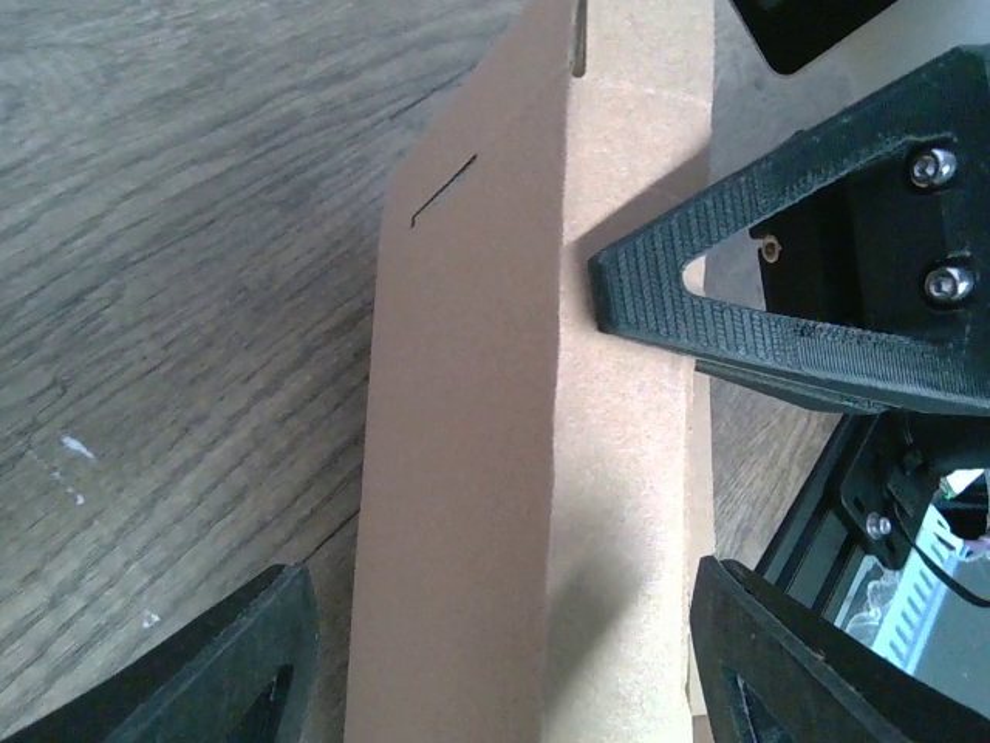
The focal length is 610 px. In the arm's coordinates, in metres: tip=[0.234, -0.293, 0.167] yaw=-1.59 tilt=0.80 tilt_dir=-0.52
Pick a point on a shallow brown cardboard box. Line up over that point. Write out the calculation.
Shallow brown cardboard box: pixel (537, 491)
Where the gripper would land: (325, 557)
Gap right in the image: about 0.010 m
Gap up in the image: about 0.017 m
Image right, in the arm's axes = (cos(yaw), sin(yaw)) = (cos(-1.59), sin(-1.59)) = (-0.019, -1.000)
Image up, in the arm's axes = (-sin(yaw), cos(yaw)) = (1.000, -0.019)
Move = gap right * image right + gap up * image up = 0.010 * (-0.019, -1.000) + 0.017 * (1.000, -0.019) = (0.017, -0.010) m
New position = tip + move = (0.234, -0.293) + (0.017, -0.010) = (0.251, -0.303) m
Length of the move = sqrt(0.017^2 + (-0.010)^2) = 0.01972 m
Lined up to begin with (within 0.02 m)? 0.01972 < 0.02, so yes
